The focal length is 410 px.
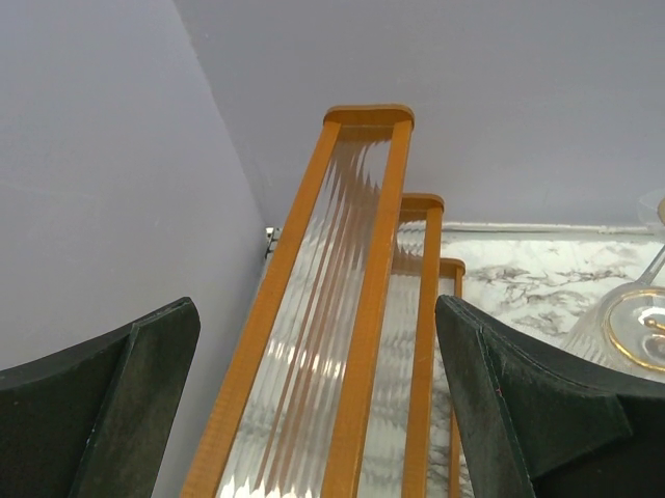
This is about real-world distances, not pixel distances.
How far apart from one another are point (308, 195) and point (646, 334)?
0.295m

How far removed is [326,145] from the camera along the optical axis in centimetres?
46.4

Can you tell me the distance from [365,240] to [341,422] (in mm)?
168

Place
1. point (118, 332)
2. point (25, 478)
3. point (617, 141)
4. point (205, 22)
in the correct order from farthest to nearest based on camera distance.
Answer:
point (617, 141) → point (205, 22) → point (118, 332) → point (25, 478)

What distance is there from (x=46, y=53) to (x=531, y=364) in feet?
1.425

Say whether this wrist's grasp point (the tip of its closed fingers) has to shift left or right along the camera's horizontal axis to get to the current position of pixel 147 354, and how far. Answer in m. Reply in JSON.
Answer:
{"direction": "left", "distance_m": 0.043}

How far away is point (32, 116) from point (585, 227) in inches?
30.87

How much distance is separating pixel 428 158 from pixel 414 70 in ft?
0.490

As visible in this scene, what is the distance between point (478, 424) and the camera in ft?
0.358

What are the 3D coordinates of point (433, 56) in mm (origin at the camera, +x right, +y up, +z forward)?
(130, 265, 542)

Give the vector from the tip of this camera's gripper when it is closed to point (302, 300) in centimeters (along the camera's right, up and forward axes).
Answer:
(-2.1, -2.1, 19.8)

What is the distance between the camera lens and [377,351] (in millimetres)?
293

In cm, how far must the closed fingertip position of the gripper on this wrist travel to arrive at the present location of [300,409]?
17.2

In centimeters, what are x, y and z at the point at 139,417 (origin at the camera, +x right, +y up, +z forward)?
(-5.1, -4.2, 10.4)

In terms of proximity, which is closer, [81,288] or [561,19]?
[81,288]

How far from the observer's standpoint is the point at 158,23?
48.9cm

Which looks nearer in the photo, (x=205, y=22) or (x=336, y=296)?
(x=336, y=296)

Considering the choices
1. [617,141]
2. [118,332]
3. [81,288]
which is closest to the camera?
[118,332]

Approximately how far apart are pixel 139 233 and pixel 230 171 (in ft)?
0.816

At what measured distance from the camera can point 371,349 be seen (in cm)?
29.0

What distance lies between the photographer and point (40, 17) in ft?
1.111

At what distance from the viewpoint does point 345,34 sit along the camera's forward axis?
536 mm

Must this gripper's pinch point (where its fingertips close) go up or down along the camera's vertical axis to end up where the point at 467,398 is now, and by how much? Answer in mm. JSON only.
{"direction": "down", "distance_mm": 23}

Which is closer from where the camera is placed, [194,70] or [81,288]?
[81,288]

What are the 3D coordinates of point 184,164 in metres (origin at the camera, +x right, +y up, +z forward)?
(-0.205, 0.121, 0.547)

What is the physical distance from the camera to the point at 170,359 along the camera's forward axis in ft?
0.406

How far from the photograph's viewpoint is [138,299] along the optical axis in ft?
1.506
